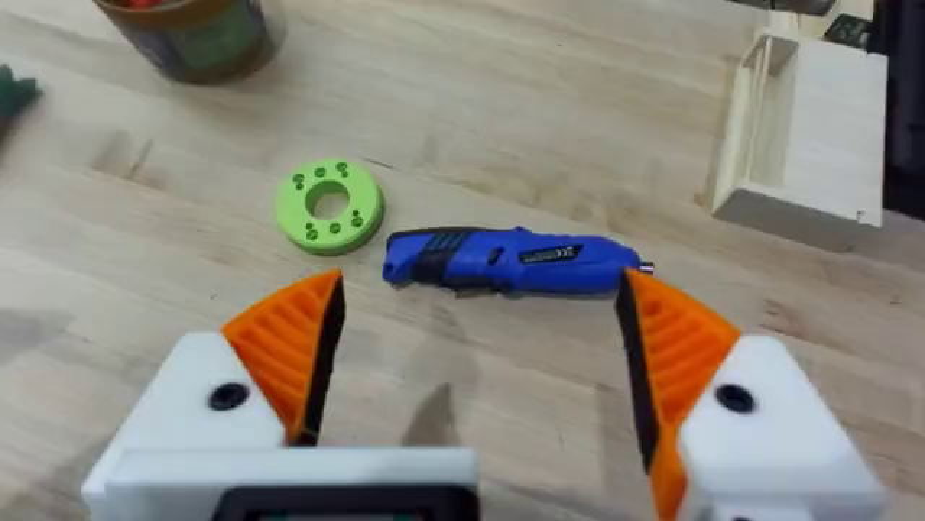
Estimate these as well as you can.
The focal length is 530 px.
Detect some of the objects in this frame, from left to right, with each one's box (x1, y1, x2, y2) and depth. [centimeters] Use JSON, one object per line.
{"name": "brown jar", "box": [94, 0, 270, 84], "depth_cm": 46.9}
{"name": "green plastic ring", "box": [276, 159, 384, 255], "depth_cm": 45.8}
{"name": "blue electric screwdriver", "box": [383, 227, 652, 295], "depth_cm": 41.0}
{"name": "white wooden box", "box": [707, 26, 887, 250], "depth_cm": 44.0}
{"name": "dark green object", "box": [824, 14, 872, 49], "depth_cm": 50.6}

